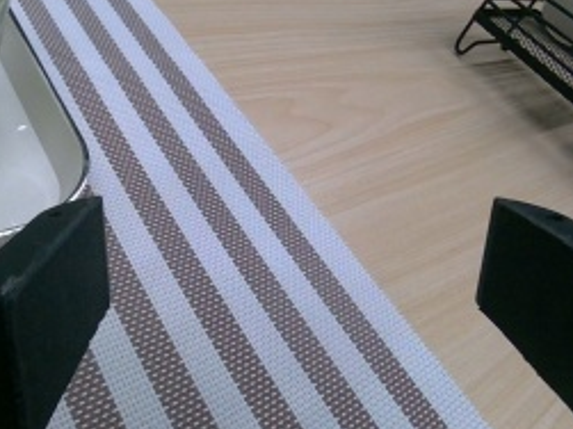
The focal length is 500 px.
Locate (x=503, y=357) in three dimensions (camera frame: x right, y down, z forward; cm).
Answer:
(8.2, 5.4, 19.6)

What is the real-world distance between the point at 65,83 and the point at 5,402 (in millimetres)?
176

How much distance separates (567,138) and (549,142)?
0.92 inches

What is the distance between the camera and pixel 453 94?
1.048 feet

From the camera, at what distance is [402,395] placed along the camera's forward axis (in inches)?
6.70

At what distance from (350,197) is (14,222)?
0.447ft

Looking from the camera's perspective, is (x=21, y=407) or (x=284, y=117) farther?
(x=284, y=117)

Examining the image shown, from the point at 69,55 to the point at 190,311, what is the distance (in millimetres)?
138

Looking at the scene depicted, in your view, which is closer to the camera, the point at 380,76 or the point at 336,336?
the point at 336,336

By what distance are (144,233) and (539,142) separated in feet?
0.842

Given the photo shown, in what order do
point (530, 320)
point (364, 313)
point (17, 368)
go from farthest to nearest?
point (364, 313), point (530, 320), point (17, 368)

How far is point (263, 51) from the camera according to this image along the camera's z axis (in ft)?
0.912

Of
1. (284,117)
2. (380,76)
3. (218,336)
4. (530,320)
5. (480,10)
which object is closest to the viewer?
(530,320)

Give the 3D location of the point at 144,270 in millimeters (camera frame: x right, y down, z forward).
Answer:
(-48, 19, 165)

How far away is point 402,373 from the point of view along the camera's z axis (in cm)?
17.6

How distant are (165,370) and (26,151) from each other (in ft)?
0.314

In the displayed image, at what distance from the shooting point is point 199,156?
0.207m

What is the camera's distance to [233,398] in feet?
0.490

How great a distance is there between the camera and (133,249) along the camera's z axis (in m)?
0.168

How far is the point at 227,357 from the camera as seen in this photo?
15.6cm

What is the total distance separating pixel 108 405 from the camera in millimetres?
135

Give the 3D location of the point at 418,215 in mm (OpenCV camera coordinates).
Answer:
(60, 0, 232)

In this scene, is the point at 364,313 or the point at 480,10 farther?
the point at 480,10
